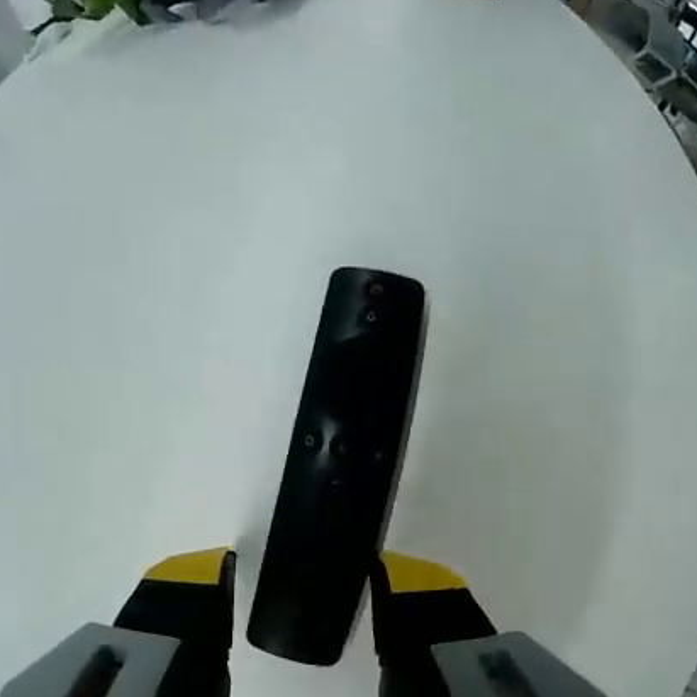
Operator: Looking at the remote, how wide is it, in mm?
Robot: 36
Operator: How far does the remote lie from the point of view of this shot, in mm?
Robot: 112
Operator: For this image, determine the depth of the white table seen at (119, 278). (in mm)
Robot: 168
